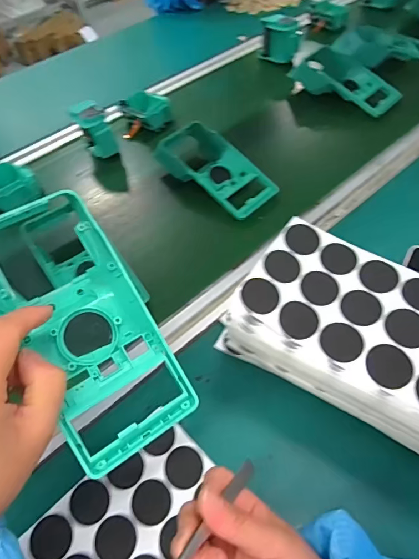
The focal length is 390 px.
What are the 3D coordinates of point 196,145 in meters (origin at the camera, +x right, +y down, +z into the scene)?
(-0.021, -0.214, 0.621)

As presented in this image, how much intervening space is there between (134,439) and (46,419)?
60mm

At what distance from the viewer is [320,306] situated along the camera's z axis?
325 millimetres

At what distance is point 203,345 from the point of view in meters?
0.416

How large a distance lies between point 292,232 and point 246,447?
21.0 cm

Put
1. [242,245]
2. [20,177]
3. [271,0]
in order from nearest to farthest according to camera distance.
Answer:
1. [242,245]
2. [20,177]
3. [271,0]

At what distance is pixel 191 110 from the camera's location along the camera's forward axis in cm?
91.9

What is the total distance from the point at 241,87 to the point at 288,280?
68.5cm

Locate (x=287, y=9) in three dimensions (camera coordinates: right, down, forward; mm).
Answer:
(190, -654, 935)

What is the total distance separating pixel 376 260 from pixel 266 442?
199 mm

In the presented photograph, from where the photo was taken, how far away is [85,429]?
14.68 inches

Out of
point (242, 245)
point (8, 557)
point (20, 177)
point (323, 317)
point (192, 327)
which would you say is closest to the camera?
point (8, 557)

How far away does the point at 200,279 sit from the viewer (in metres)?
0.550

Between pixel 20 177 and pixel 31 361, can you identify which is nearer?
pixel 31 361

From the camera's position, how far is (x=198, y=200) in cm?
58.2

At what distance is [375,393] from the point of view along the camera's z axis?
281mm

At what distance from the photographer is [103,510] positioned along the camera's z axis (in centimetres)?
33.6

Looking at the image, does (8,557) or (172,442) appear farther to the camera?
(172,442)

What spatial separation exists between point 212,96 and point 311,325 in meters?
0.745

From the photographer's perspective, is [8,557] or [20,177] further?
[20,177]

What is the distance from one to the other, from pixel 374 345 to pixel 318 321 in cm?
4.6

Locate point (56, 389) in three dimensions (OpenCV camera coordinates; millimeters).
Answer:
(-87, 63, 225)

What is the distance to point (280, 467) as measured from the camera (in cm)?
36.7
